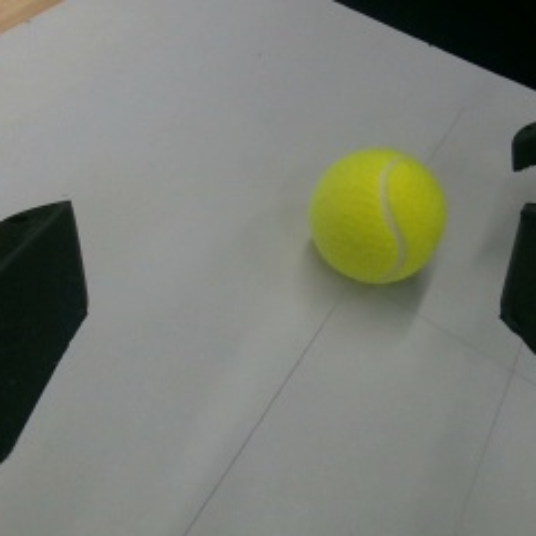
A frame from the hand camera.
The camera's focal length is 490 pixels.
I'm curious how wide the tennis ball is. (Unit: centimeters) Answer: 6
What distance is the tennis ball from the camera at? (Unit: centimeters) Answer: 21
